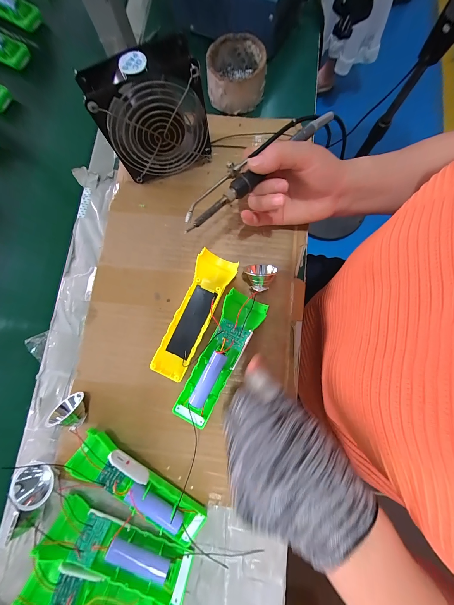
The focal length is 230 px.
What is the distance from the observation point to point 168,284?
1.022 ft

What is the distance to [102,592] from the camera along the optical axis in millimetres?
236

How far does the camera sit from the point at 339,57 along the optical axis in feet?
3.011

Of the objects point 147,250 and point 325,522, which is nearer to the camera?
point 325,522

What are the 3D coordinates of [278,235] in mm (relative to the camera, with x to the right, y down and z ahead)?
(71, -92, 317)

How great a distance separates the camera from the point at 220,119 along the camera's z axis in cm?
35.7

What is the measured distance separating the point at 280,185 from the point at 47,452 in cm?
41.8

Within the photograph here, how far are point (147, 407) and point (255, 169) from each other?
29.9cm

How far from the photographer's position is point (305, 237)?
318 millimetres

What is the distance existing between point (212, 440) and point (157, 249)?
25.8 centimetres

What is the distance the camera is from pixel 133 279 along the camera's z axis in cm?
31.6

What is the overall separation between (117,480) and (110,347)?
148 mm

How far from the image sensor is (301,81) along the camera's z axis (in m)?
0.465

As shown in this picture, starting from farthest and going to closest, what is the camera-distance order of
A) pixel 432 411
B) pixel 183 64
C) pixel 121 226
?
pixel 121 226
pixel 183 64
pixel 432 411

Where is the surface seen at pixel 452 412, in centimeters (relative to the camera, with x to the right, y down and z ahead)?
(14.5, 7.1, 14.8)

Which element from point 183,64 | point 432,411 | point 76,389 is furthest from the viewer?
point 76,389

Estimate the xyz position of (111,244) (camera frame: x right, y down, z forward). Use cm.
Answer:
(-16.3, -8.2, 32.4)

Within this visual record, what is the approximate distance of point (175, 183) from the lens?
33.8 cm

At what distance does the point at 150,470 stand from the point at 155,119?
39.7 cm

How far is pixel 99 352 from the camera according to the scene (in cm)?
30.0

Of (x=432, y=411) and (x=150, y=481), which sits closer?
(x=432, y=411)

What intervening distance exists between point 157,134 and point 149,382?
30.4 cm

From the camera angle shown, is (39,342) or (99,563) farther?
(39,342)
